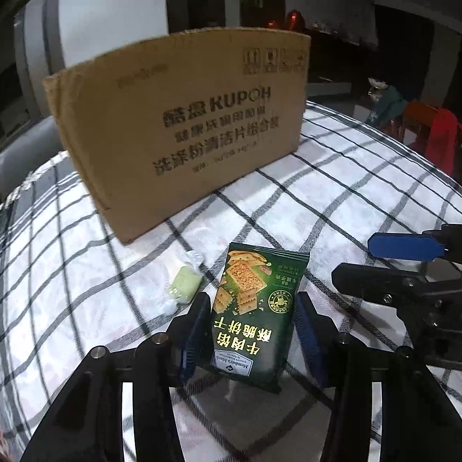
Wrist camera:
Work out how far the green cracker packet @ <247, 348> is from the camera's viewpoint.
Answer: about 10 cm
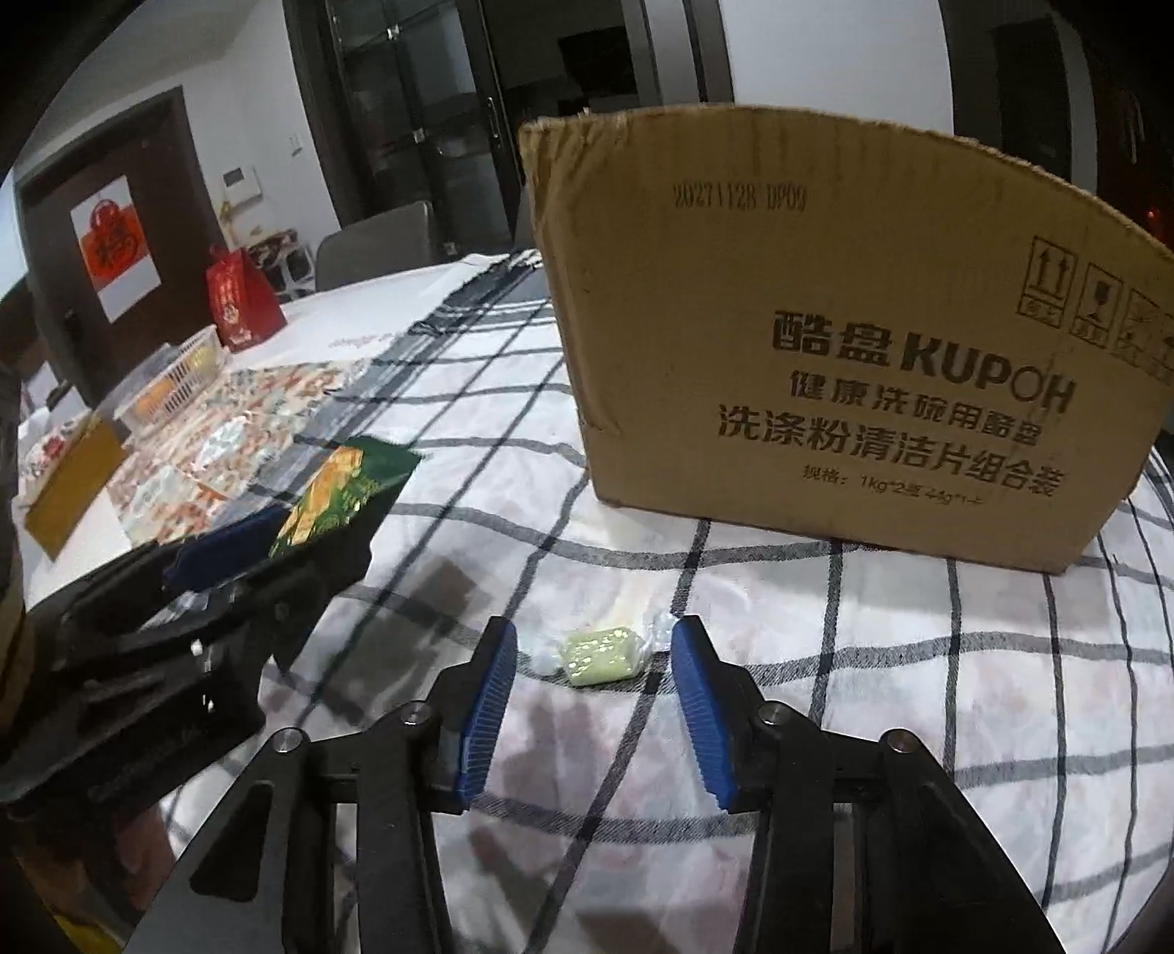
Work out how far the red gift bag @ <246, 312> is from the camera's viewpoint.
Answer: about 56 cm
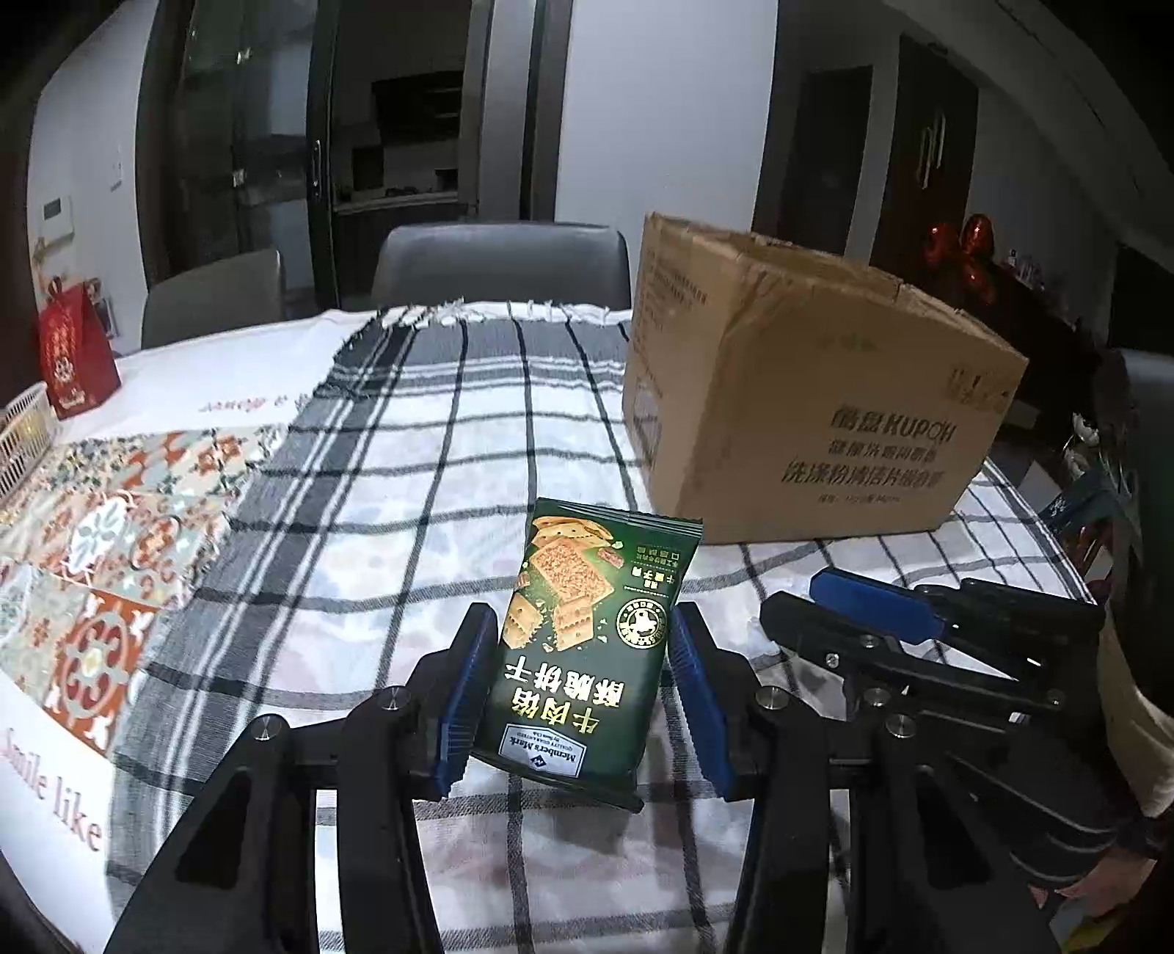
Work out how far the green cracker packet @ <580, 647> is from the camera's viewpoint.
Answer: about 11 cm
